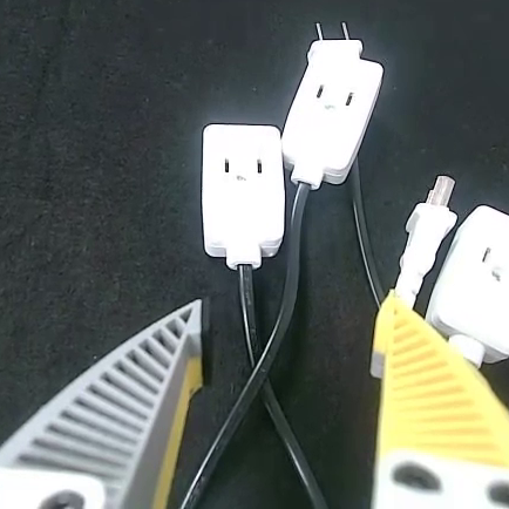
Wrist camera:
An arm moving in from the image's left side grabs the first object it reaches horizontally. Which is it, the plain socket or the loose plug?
The plain socket
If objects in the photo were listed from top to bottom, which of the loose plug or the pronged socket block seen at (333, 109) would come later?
The loose plug
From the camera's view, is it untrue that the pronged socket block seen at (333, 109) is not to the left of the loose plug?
Yes
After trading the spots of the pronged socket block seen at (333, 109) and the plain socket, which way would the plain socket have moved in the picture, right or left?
Right
